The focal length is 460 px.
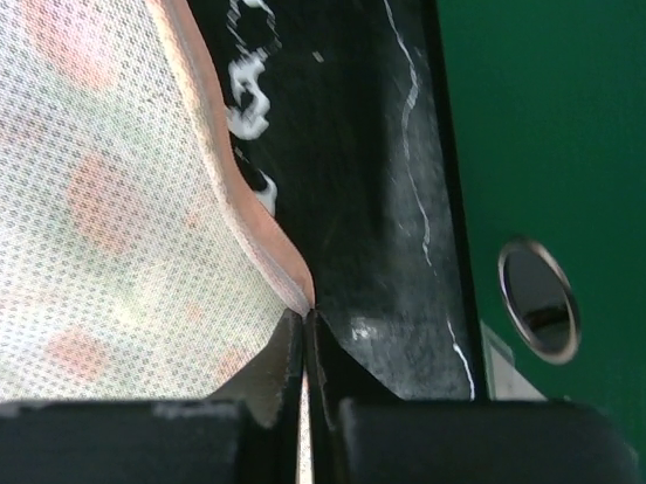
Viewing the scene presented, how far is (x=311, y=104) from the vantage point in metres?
0.134

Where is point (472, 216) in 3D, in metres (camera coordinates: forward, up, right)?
(0.126, 0.007, 0.041)

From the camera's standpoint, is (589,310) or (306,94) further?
(306,94)

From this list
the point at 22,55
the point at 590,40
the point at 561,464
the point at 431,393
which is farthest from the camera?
the point at 431,393

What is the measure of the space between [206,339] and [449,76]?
0.361ft

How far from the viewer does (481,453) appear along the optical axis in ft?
0.103

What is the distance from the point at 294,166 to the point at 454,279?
0.211ft

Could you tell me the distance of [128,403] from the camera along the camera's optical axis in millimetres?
34

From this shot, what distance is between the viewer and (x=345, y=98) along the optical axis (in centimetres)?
13.4

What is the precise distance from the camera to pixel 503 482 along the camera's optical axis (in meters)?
0.030

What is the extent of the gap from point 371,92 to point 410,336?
8.1cm

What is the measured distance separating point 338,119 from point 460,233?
52 millimetres

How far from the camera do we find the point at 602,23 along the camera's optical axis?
68 mm

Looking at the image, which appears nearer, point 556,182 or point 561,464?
point 561,464

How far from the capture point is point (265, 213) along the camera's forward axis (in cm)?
13.9

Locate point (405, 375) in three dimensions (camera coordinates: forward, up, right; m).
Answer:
(0.162, -0.048, 0.029)

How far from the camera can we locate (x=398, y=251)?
14.8 cm

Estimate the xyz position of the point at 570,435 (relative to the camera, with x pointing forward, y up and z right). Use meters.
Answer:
(0.032, -0.014, 0.018)

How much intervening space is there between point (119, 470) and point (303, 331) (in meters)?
0.095

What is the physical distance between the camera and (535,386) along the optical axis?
11.4 cm

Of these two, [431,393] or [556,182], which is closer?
[556,182]

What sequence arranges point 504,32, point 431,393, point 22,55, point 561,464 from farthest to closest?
point 431,393
point 22,55
point 504,32
point 561,464

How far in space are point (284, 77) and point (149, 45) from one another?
3.8 centimetres
